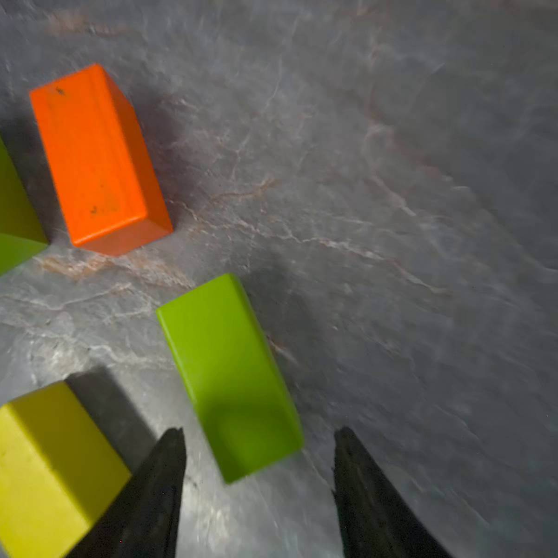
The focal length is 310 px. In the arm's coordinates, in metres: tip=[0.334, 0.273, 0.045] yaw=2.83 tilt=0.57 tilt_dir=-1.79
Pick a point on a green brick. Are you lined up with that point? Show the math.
Green brick: pixel (227, 367)
Where the gripper would land: (256, 440)
Gap right in the picture ≈ -0.010 m
Gap up in the picture ≈ 0.022 m
Picture right, in the arm's axes = (cos(yaw), sin(yaw)) = (cos(2.83), sin(2.83)) = (-0.952, 0.307)
Picture up, in the arm's axes = (-sin(yaw), cos(yaw)) = (-0.307, -0.952)
Move = gap right · picture right + gap up · picture up = -0.010 · (-0.952, 0.307) + 0.022 · (-0.307, -0.952) = (0.003, -0.024) m
Goal = tip + move = (0.334, 0.273) + (0.003, -0.024) = (0.337, 0.249) m
Length of the move = √(0.003² + (-0.024)²) = 0.024 m
Lined up (within 0.02 m)? 0.024 ≥ 0.02, so no
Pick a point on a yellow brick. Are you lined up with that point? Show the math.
Yellow brick: pixel (33, 468)
Where the gripper would land: (256, 440)
Gap right in the picture ≈ -0.078 m
Gap up in the picture ≈ -0.012 m
Picture right, in the arm's axes = (cos(yaw), sin(yaw)) = (cos(2.83), sin(2.83)) = (-0.952, 0.307)
Picture up, in the arm's axes = (-sin(yaw), cos(yaw)) = (-0.307, -0.952)
Move = gap right · picture right + gap up · picture up = -0.078 · (-0.952, 0.307) + (-0.012) · (-0.307, -0.952) = (0.078, -0.013) m
Goal = tip + move = (0.334, 0.273) + (0.078, -0.013) = (0.412, 0.260) m
Length of the move = √(0.078² + (-0.013)²) = 0.079 m
Lined up (within 0.02 m)? 0.079 ≥ 0.02, so no
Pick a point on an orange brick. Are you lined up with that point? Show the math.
Orange brick: pixel (96, 159)
Where the gripper would land: (256, 440)
Gap right in the picture ≈ -0.059 m
Gap up in the picture ≈ 0.090 m
Picture right, in the arm's axes = (cos(yaw), sin(yaw)) = (cos(2.83), sin(2.83)) = (-0.952, 0.307)
Picture up, in the arm's axes = (-sin(yaw), cos(yaw)) = (-0.307, -0.952)
Move = gap right · picture right + gap up · picture up = -0.059 · (-0.952, 0.307) + 0.090 · (-0.307, -0.952) = (0.029, -0.104) m
Goal = tip + move = (0.334, 0.273) + (0.029, -0.104) = (0.363, 0.169) m
Length of the move = √(0.029² + (-0.104)²) = 0.108 m
Lined up (within 0.02 m)? 0.108 ≥ 0.02, so no
